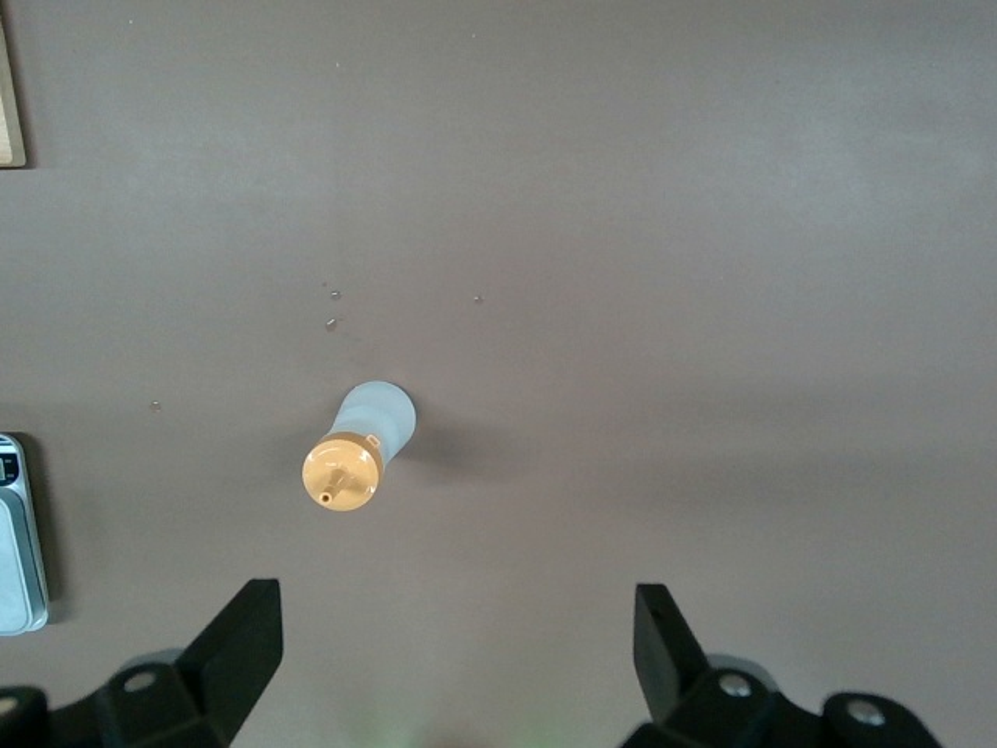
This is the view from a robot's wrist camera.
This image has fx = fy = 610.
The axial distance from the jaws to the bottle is 32 cm.
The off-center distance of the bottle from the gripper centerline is 9 cm to the left.
